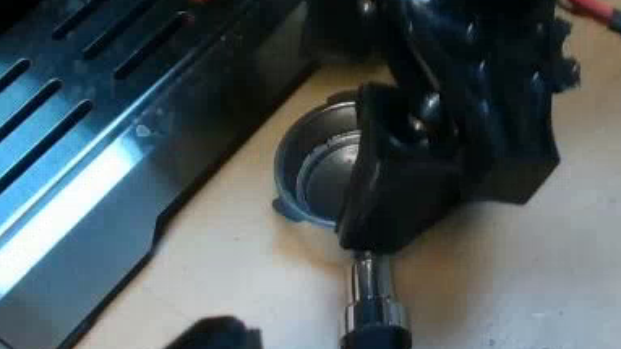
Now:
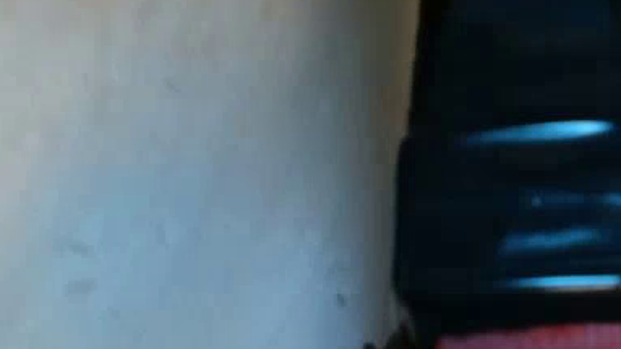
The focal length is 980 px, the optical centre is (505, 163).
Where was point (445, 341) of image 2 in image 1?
moved
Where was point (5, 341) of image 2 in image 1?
[301, 312]
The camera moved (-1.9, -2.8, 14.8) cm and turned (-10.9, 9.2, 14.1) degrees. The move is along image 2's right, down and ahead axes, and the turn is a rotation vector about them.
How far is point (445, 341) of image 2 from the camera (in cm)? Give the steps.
In image 1: it moved, so can't triangulate
Depth by eye ≈ 9.0 cm
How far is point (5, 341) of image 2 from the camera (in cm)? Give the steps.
In image 1: (301, 312)
Lens distortion: small
Corrected for the turn = (301, 312) rotated by (10.9, -9.2, -14.1) degrees = (157, 195)
Shift in x = 157 - 5 = 152 px
Pixels from centre = 157 - 505 = -348 px
Depth = (focal length × move right - pixels from centre × move ahead) / shift = (980 × (-1.9) - (-348) × 14.8) / 152 = (-1862 - (-5150.4)) / 152 = 3288.4 / 152 = 21.6 cm
